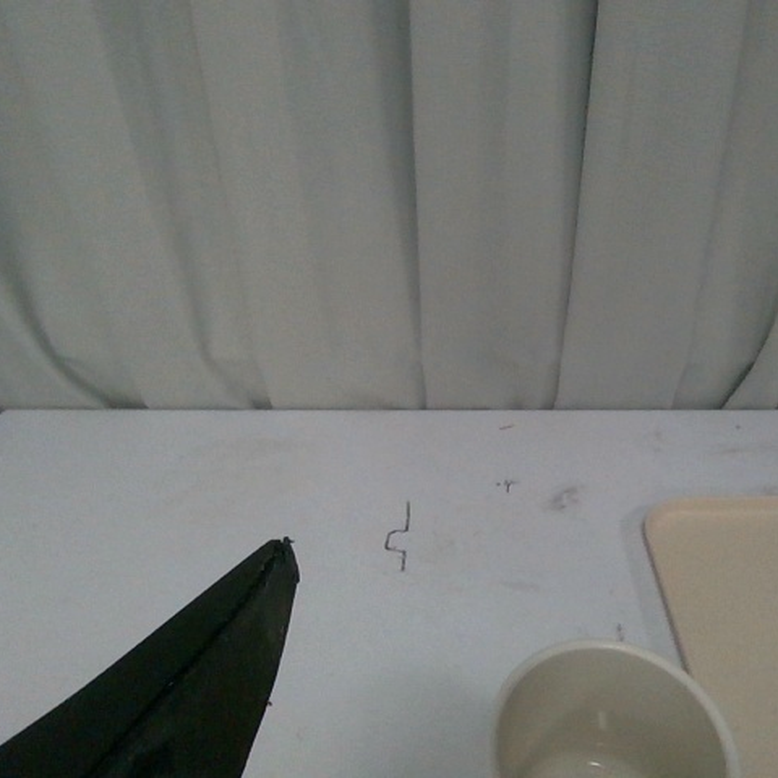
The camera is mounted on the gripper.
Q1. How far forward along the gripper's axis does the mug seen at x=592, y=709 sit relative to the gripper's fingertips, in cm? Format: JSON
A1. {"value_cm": 11.2}

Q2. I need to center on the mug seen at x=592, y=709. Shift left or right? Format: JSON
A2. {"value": "right"}

